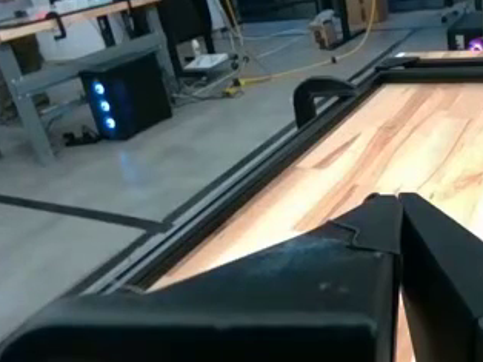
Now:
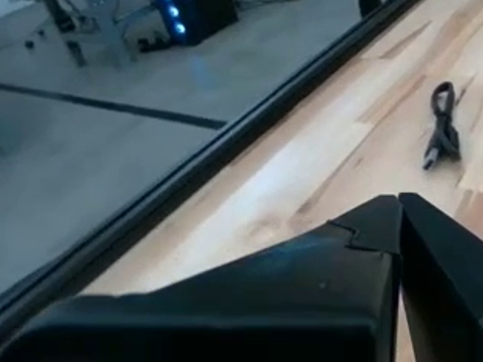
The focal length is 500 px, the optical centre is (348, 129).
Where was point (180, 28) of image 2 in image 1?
[110, 123]
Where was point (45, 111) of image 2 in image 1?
out of view
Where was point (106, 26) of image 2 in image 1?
[30, 119]
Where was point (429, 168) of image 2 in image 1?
hidden
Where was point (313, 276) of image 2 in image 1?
on the gripper
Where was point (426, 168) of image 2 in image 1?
hidden
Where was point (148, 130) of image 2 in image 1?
[67, 229]
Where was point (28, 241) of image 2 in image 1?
out of view
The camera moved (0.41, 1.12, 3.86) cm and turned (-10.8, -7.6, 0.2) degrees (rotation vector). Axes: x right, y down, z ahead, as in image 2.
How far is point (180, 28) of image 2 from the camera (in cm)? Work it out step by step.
In image 1: (110, 123)
Lens distortion: small
Corrected for the turn = (110, 123) rotated by (10.8, 7.6, -0.2) degrees = (183, 31)
Parallax in x = 183 - 180 = 3 px, too small to triangulate
Estimated depth: about 337.7 cm
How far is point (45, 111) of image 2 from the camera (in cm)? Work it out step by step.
In image 1: out of view, so can't triangulate
Estimated depth: about 290.1 cm
